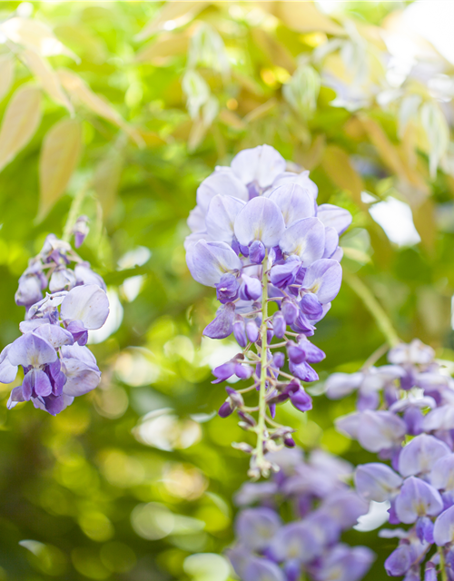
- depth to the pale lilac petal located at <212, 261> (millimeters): 300
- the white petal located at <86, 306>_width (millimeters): 18
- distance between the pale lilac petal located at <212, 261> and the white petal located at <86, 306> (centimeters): 5
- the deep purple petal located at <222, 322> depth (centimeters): 30
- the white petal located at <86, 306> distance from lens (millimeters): 297
